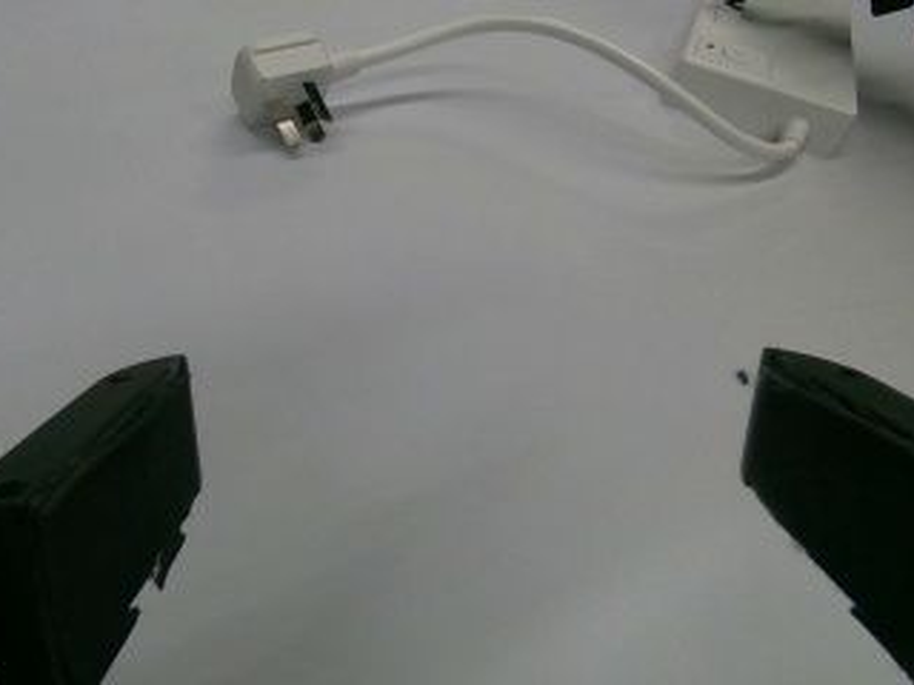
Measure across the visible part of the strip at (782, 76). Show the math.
True size ≈ 8.5 cm
Edge pixels: (685, 47), (854, 98)
Size in pixels = sqrt((854 - 685)^2 + (98 - 47)^2) = 177 px
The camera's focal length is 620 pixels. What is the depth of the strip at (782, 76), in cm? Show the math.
Distance = focal length * true size / size in pixels = 620 * 8.5 / 177 = 29.8 cm
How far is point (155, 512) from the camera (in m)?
0.080
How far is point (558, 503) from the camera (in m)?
0.167
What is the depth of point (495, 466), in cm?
17.2
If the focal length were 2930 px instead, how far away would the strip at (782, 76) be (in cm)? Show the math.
Distance = focal length * true size / size in pixels = 2930 * 8.5 / 177 = 140.7 cm
